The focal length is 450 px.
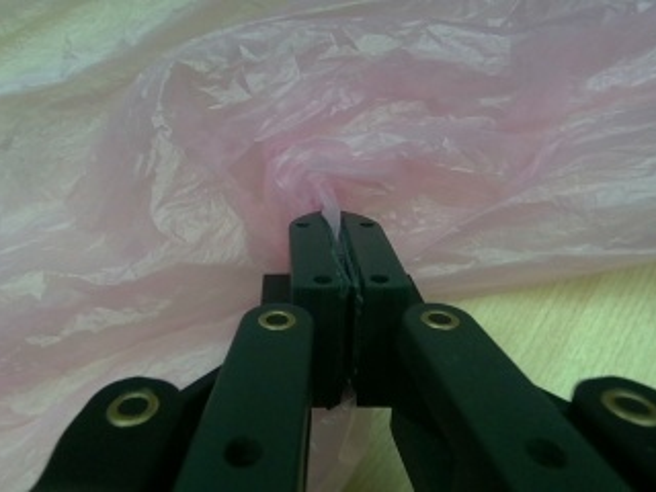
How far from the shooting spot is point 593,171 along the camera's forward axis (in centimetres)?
14.2

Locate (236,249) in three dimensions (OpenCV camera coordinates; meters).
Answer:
(-0.028, 0.001, 0.133)

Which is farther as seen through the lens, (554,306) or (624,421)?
(554,306)

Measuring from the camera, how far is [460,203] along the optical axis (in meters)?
0.139

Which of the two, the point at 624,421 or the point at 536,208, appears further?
the point at 536,208

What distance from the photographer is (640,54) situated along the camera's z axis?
0.525ft

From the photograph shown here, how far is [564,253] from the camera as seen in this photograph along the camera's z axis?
0.133 meters

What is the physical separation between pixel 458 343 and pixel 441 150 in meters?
0.087

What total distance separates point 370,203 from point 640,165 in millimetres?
83

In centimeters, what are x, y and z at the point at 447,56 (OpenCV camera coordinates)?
(4.2, -6.7, 15.9)

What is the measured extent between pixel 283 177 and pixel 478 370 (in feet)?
0.296

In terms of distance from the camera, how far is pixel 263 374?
61mm

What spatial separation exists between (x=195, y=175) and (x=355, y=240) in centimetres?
7.6

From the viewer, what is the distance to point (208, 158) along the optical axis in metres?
0.149

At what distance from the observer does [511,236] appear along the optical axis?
13.3cm

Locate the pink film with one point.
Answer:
(322, 179)

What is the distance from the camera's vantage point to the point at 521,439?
0.054m
